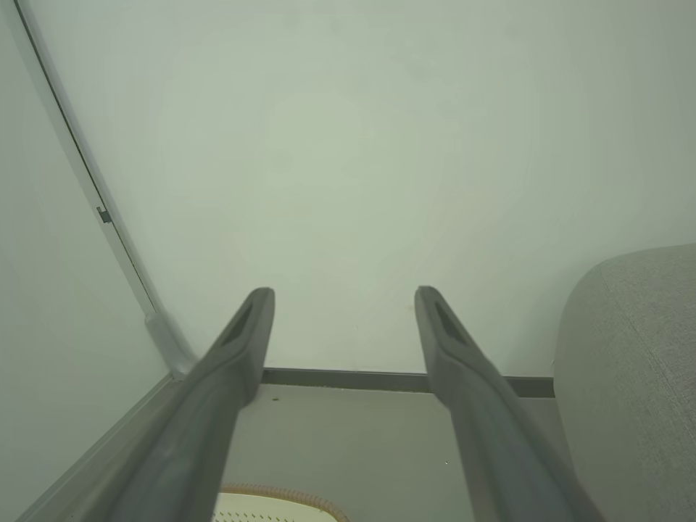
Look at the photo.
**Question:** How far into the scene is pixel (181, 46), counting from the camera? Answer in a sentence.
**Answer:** The camera sees pixel (181, 46) at a depth of 23.5 in.

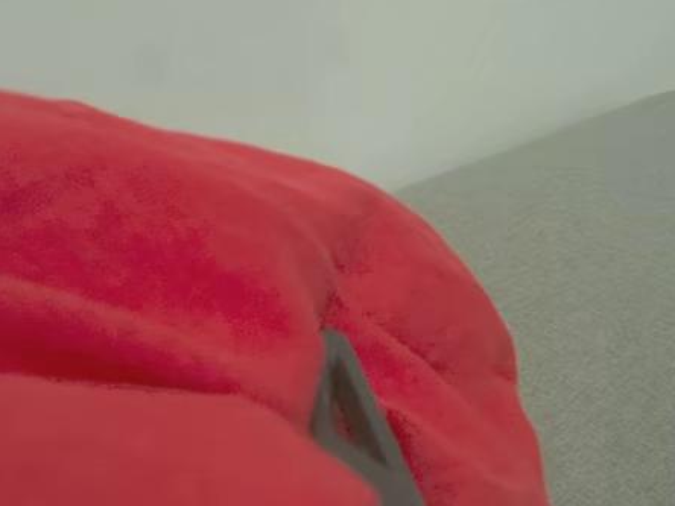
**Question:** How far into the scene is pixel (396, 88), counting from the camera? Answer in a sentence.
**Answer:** The camera sees pixel (396, 88) at a depth of 22.4 in.

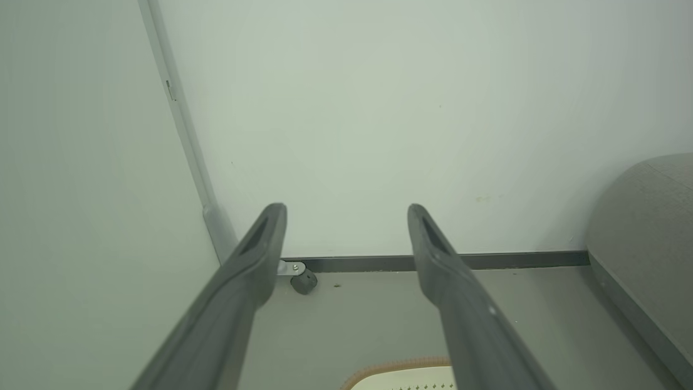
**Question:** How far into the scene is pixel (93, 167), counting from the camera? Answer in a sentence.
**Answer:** The camera sees pixel (93, 167) at a depth of 17.0 in.

